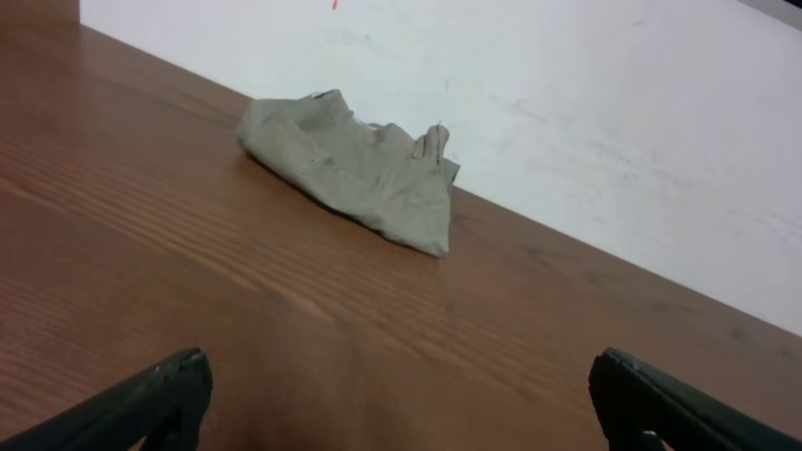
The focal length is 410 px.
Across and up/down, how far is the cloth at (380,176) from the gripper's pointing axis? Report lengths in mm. Left: 27 mm, down: 79 mm.
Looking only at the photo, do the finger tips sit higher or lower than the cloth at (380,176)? Lower.
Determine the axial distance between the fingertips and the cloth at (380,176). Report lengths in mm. About 368 mm.
